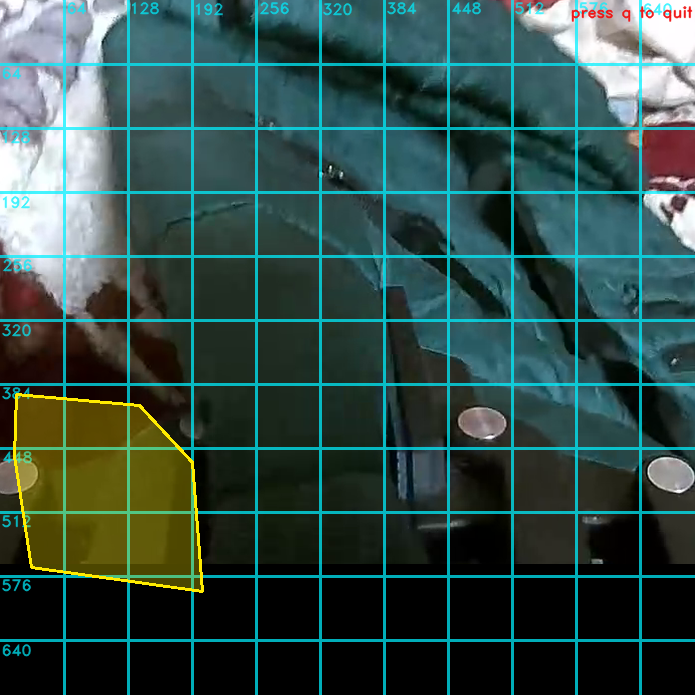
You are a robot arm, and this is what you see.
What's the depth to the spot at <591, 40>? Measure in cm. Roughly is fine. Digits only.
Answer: 69
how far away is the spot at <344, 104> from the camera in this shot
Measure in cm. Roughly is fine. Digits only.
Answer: 32
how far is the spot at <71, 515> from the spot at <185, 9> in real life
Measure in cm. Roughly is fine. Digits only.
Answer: 28
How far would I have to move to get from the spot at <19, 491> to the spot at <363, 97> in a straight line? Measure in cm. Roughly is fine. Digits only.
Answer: 30
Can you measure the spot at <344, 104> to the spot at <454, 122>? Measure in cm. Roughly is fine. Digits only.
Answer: 9
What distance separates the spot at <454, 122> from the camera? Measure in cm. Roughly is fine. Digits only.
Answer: 37
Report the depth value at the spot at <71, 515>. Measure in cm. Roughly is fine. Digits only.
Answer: 8
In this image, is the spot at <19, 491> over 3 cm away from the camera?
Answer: yes
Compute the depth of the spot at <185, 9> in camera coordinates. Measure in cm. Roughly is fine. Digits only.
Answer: 29
